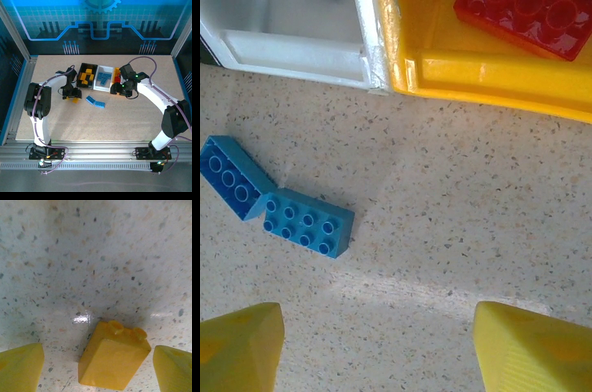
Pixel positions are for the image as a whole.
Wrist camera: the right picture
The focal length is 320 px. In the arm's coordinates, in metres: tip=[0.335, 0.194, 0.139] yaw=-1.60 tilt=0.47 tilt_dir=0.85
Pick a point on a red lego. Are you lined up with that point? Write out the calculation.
Red lego: pixel (534, 20)
Where the gripper would land: (446, 221)
Error right in the picture ≈ 0.043 m
Error up in the picture ≈ 0.108 m
Picture right, in the arm's axes = (cos(yaw), sin(yaw)) = (cos(-1.60), sin(-1.60)) = (-0.029, -1.000)
Picture up, in the arm's axes = (-sin(yaw), cos(yaw)) = (1.000, -0.029)
Move = error right * picture right + error up * picture up = 0.043 * (-0.029, -1.000) + 0.108 * (1.000, -0.029) = (0.107, -0.046) m
Goal = tip + move = (0.335, 0.194) + (0.107, -0.046) = (0.442, 0.148) m
Length of the move = sqrt(0.107^2 + (-0.046)^2) = 0.116 m
Lined up (within 0.02 m)? 0.116 >= 0.02, so no
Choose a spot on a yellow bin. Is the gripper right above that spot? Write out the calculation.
Yellow bin: pixel (503, 78)
Where the gripper would land: (446, 221)
Error right in the picture ≈ 0.031 m
Error up in the picture ≈ 0.080 m
Picture right, in the arm's axes = (cos(yaw), sin(yaw)) = (cos(-1.60), sin(-1.60)) = (-0.029, -1.000)
Picture up, in the arm's axes = (-sin(yaw), cos(yaw)) = (1.000, -0.029)
Move = error right * picture right + error up * picture up = 0.031 * (-0.029, -1.000) + 0.080 * (1.000, -0.029) = (0.079, -0.033) m
Goal = tip + move = (0.335, 0.194) + (0.079, -0.033) = (0.414, 0.161) m
Length of the move = sqrt(0.079^2 + (-0.033)^2) = 0.086 m
Lined up (within 0.02 m)? 0.086 >= 0.02, so no
